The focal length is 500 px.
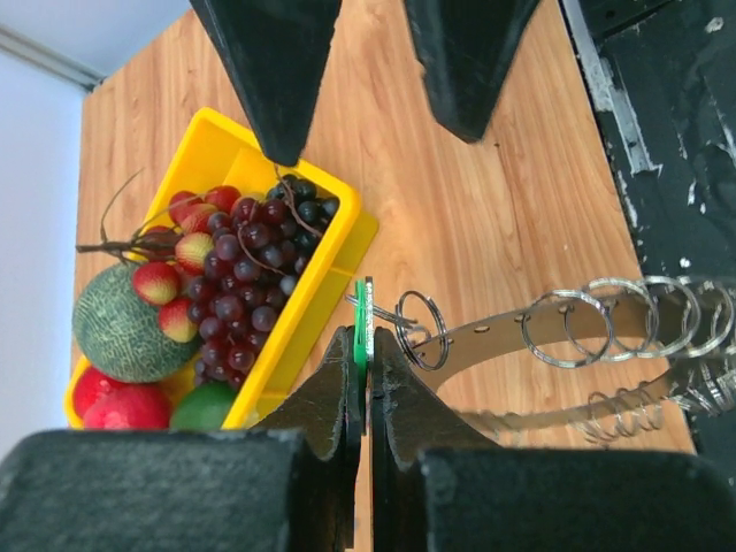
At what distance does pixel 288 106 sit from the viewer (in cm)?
17.2

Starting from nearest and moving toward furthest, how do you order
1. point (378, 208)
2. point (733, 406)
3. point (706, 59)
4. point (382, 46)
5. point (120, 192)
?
point (733, 406) → point (706, 59) → point (378, 208) → point (382, 46) → point (120, 192)

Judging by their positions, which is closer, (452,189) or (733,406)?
(733,406)

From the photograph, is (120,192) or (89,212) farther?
(89,212)

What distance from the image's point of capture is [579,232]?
0.334 m

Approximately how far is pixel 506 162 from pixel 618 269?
113mm

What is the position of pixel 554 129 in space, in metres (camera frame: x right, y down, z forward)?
(0.134, -0.105, 0.356)

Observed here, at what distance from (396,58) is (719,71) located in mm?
253

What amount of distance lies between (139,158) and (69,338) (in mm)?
280

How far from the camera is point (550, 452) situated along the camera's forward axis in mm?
35

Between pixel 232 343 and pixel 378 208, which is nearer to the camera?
pixel 232 343

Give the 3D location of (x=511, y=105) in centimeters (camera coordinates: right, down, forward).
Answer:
(10.9, -13.0, 37.9)

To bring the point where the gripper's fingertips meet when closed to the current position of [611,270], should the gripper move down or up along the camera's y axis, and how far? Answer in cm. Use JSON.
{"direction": "up", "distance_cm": 2.2}

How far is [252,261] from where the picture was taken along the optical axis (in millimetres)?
381

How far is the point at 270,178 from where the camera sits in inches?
20.20

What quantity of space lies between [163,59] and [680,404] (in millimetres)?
723

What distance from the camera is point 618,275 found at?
1.034ft

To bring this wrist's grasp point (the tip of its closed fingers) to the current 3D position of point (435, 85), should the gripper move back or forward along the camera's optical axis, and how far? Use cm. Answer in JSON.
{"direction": "back", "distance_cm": 4.4}

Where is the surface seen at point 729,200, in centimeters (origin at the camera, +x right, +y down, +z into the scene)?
(21.0, -4.4, 28.6)

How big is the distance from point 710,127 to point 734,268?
0.088 meters

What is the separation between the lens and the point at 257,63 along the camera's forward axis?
16.2cm

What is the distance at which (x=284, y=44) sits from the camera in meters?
0.168

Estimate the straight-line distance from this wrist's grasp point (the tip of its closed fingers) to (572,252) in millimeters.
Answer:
233

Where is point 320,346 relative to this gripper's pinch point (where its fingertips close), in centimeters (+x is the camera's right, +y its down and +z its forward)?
(-4.1, 4.3, 28.9)

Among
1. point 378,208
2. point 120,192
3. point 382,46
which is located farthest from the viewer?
point 120,192

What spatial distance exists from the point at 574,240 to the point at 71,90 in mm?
847

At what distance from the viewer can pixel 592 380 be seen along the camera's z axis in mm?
313
